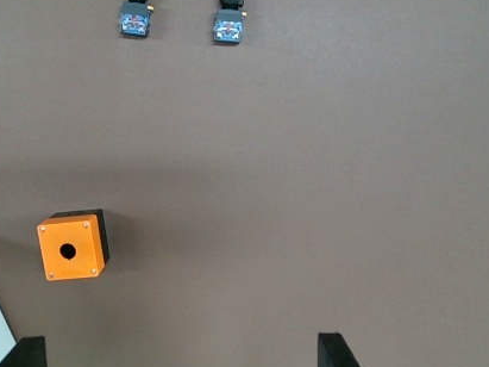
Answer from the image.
Which side should I shove the orange box at [74, 243] from, right or left, so it slides out of the frame across the closer side edge?

right

Moving the orange box at [74, 243] which way, right or left, would make it less off-centre in the picture?

right

